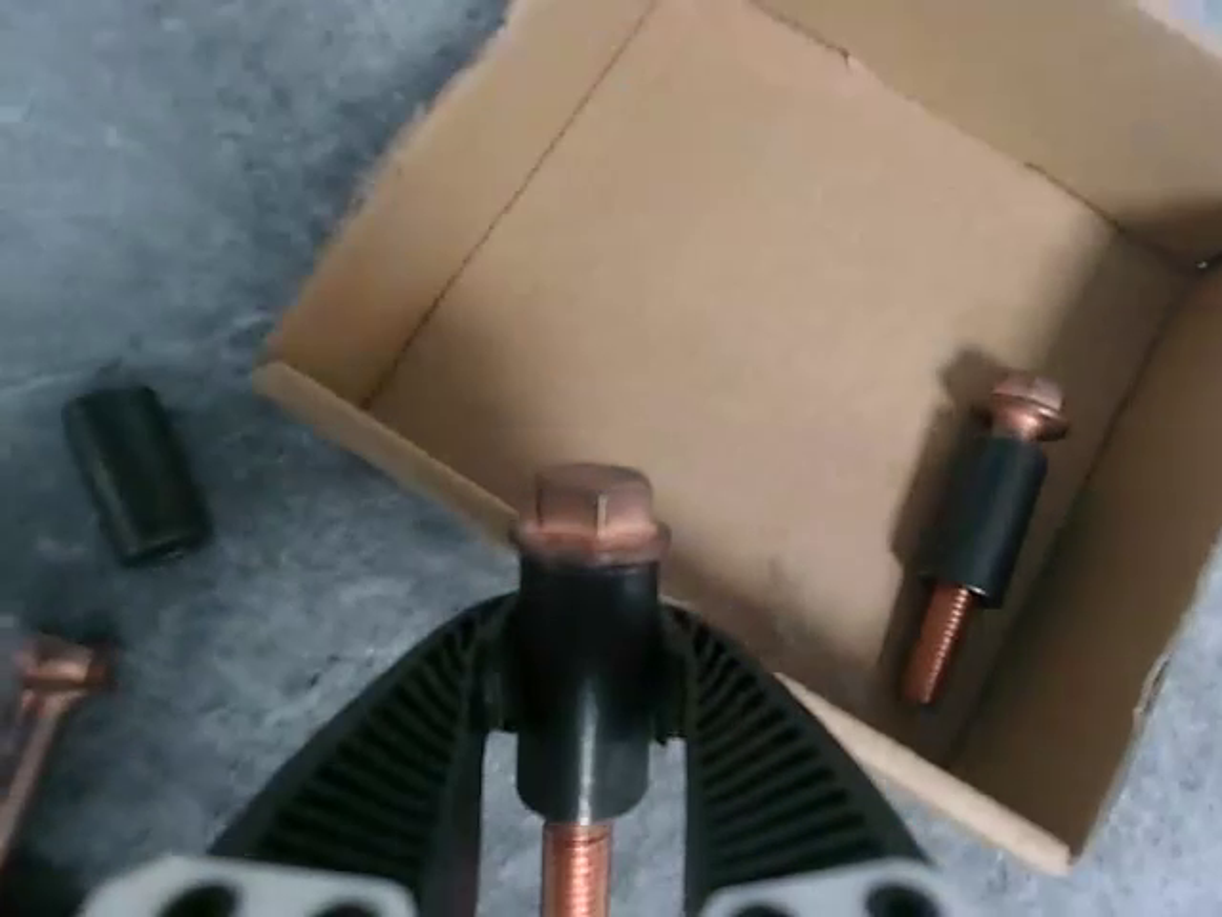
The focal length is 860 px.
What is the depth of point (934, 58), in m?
0.21
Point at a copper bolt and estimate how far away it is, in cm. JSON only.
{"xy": [39, 707], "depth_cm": 17.1}
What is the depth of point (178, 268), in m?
0.20
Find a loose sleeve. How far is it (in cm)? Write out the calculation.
Location: (134, 474)
Edges: (101, 388), (171, 554)
Size in the image = √((171 − 101)² + (554 − 388)²) = 180 px
Physical size ≈ 4.0 cm
Depth = focal length × physical size / size in the image = 860 × 4.0 / 180 = 19.1 cm
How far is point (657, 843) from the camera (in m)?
0.19
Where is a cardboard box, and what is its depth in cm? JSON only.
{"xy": [726, 327], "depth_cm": 21.5}
